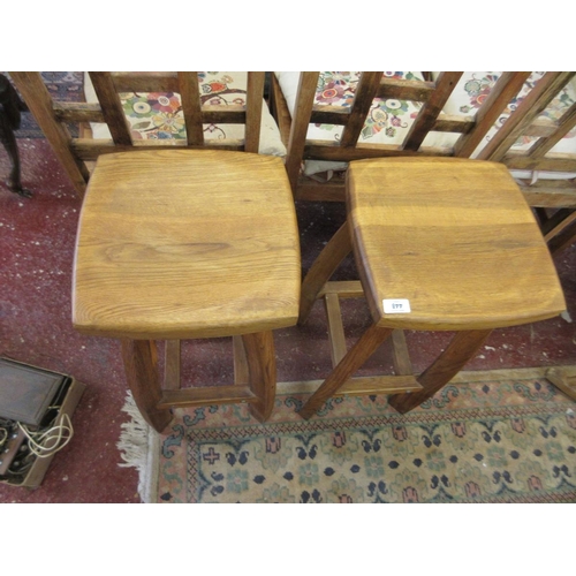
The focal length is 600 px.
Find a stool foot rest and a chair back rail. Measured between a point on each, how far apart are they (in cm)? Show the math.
Stool foot rest: at (205, 396), depth ≈ 155.7 cm
Chair back rail: at (120, 124), depth ≈ 140.3 cm
Offset in the image plane ≈ 69.0 cm
Depth offset = 155.7 - 140.3 = 15.4 cm
Straight-line distance = sqrt(offset in the image plane^2 + depth offset^2) = sqrt(69.0^2 + 15.4^2) = 70.7 cm
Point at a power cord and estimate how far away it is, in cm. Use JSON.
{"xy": [50, 437], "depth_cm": 160.5}
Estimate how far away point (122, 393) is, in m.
1.759
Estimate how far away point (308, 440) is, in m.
1.754
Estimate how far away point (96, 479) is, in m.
1.648
